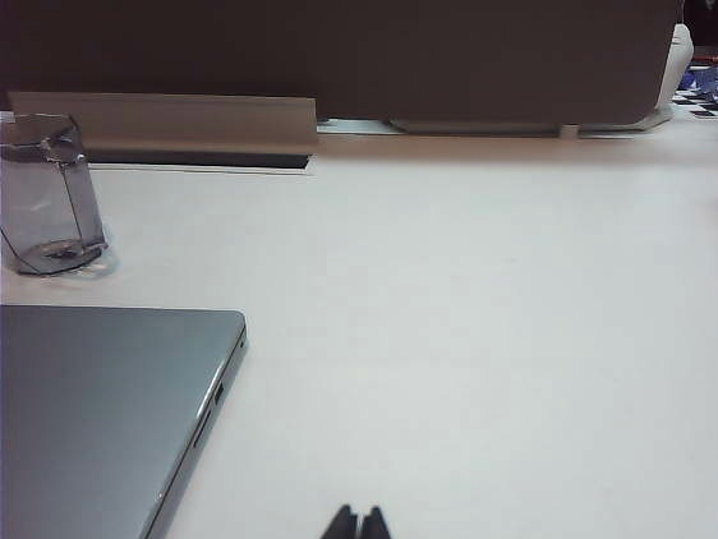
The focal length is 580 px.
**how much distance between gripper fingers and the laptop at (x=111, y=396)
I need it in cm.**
24.6 cm.

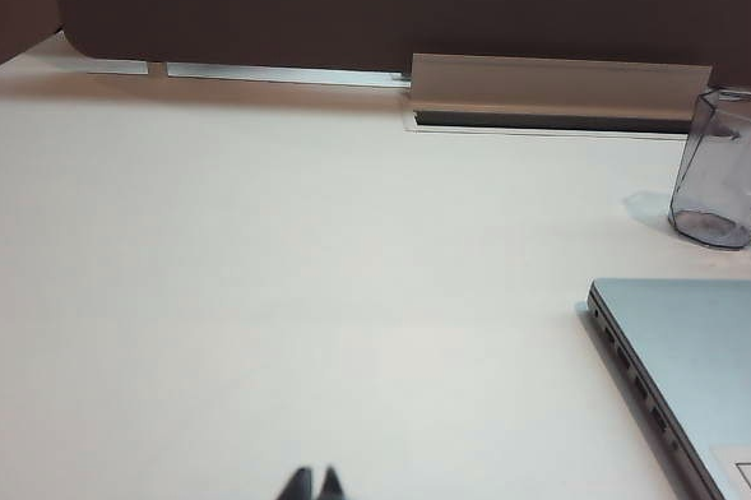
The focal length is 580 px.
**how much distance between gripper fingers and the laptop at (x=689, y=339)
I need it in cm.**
29.1 cm.

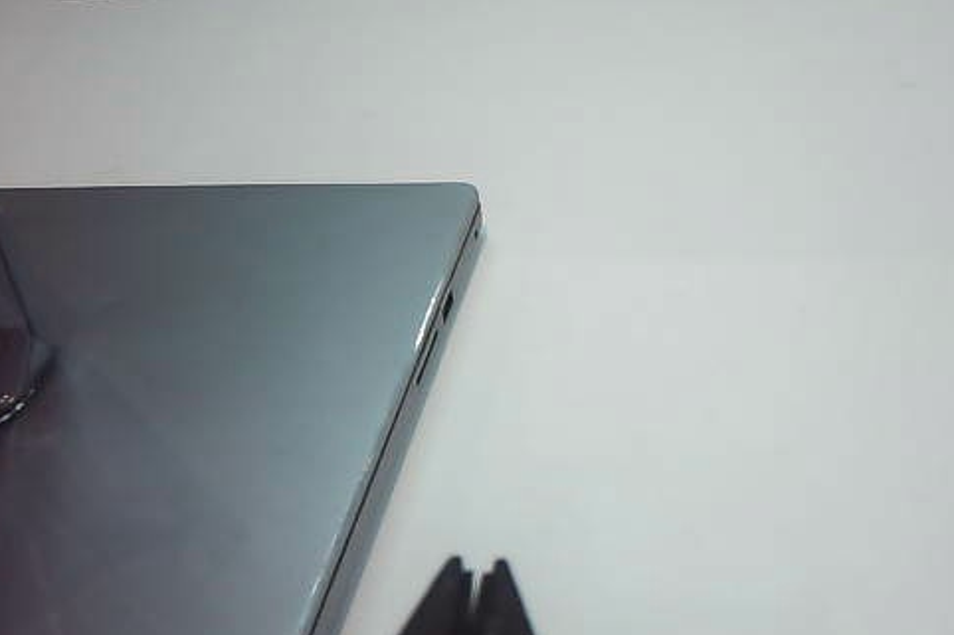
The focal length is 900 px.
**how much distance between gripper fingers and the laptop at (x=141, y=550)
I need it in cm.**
17.5 cm.

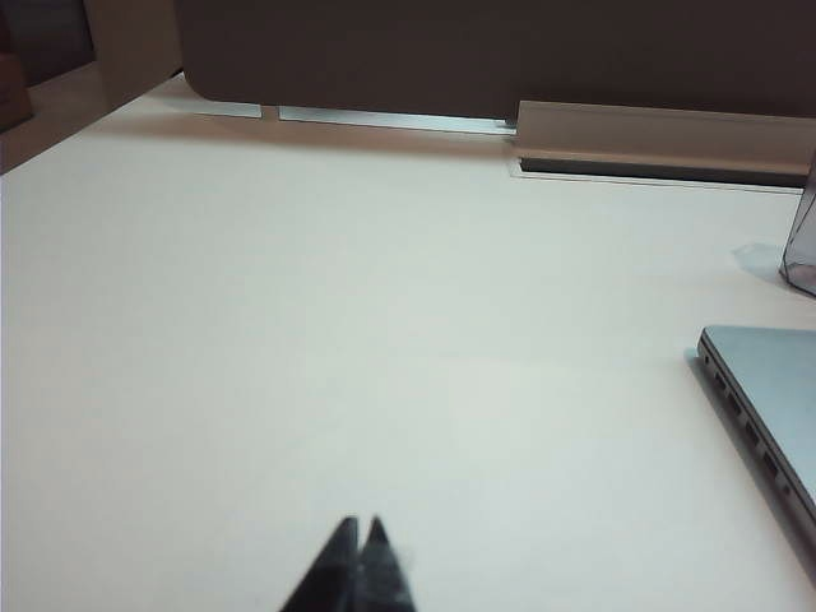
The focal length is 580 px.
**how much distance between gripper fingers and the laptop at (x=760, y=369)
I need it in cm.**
31.0 cm.

